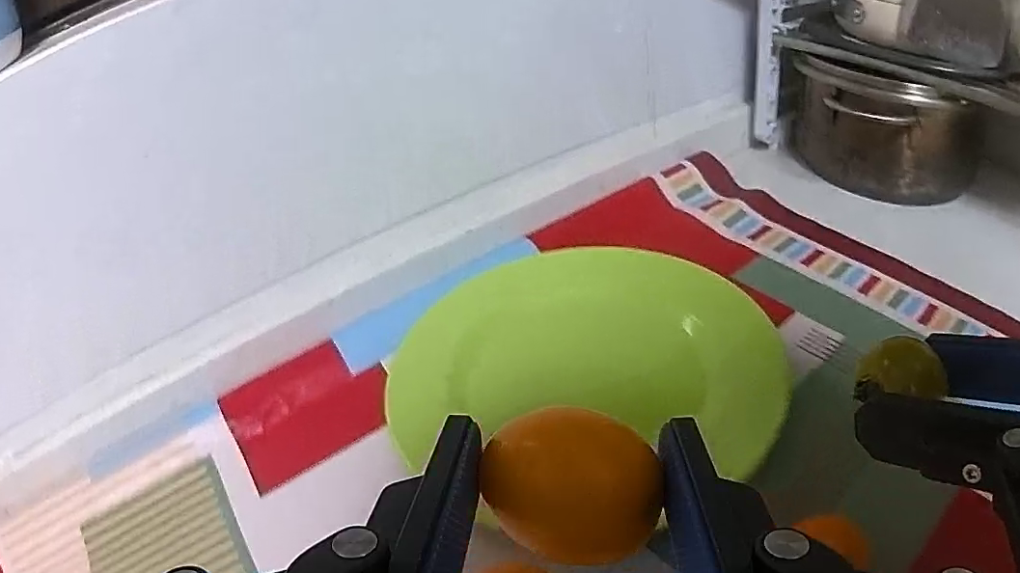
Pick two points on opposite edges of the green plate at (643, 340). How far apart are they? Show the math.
Real span ≈ 22.1 cm
Edges: (394, 356), (788, 366)
Apparent span = √((788 − 394)² + (366 − 356)²) = 394 px
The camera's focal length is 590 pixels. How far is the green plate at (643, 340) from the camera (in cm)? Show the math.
Depth = focal length × real span ÷ apparent span = 590 × 22.1 ÷ 394 = 33.1 cm
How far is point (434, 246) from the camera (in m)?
0.386
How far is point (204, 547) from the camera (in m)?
0.245
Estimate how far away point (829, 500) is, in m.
0.251
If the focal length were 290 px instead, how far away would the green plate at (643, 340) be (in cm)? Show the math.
Depth = focal length × real span ÷ apparent span = 290 × 22.1 ÷ 394 = 16.3 cm
